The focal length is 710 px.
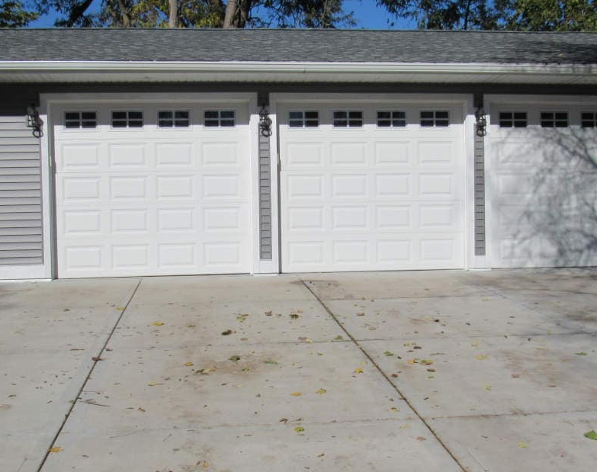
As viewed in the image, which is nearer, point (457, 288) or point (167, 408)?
point (167, 408)

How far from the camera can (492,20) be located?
2089 cm

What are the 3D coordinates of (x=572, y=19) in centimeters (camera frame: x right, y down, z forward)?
(585, -461, 1516)

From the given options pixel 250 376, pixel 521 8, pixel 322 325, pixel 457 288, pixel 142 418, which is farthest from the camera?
pixel 521 8

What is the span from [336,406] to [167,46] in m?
6.84

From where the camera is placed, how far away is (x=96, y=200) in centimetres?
903

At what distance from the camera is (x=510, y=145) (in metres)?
9.59

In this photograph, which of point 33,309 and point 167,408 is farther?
point 33,309

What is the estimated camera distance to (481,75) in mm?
9002

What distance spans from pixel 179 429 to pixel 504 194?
690 centimetres

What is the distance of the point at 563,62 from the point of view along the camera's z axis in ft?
29.7

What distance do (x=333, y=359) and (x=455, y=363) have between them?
875 millimetres

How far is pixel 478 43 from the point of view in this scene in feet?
34.1

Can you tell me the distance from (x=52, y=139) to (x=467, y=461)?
23.5 feet

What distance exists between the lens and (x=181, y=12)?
63.2ft

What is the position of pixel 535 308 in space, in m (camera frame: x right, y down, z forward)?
(2.32, 0.71, 6.96)

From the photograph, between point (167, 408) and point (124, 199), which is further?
point (124, 199)

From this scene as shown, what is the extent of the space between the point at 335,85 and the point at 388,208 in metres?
1.76

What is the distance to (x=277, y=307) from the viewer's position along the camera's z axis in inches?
278

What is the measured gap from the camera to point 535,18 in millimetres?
15892

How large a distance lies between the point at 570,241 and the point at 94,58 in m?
6.75

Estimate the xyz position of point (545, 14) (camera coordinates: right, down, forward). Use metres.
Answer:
(5.36, -4.81, 15.42)

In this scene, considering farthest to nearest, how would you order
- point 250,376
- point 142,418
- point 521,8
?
point 521,8
point 250,376
point 142,418
